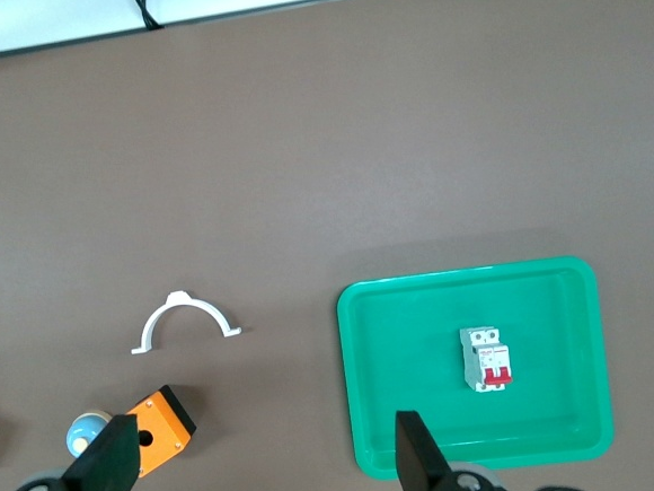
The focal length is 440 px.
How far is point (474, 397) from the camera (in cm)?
58.8
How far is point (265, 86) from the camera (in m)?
0.595
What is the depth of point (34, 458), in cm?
62.1
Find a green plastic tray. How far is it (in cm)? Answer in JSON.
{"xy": [399, 324], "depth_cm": 59.1}
